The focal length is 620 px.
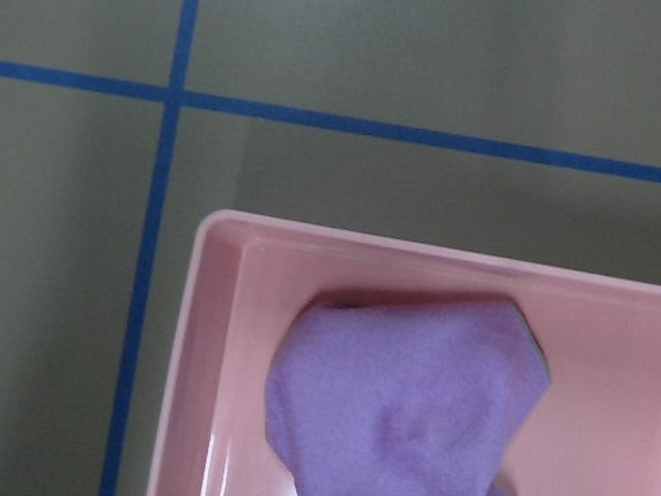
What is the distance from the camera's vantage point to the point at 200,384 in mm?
345

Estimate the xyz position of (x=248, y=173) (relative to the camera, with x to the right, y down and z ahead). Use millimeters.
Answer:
(-53, -48, 398)

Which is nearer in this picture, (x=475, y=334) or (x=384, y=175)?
(x=475, y=334)

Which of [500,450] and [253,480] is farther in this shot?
[253,480]

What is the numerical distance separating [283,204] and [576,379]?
0.706 feet

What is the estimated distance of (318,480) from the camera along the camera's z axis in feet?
1.20

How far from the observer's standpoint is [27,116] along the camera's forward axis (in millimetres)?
397

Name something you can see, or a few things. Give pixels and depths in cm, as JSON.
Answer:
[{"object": "purple cloth", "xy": [399, 433], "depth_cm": 36.6}, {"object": "pink bin", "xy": [210, 343], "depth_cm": 35.0}]

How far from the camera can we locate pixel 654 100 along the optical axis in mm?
403

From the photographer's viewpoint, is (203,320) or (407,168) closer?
(203,320)

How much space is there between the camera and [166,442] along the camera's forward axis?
0.30 m

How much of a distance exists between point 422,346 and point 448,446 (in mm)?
57

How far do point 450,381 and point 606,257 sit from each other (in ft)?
0.44

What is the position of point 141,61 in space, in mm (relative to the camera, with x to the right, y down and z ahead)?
(-121, -120, 398)

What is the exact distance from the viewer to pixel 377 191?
40.0 cm

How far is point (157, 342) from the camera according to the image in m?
0.40

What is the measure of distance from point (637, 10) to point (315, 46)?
8.42 inches

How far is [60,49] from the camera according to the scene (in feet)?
1.30
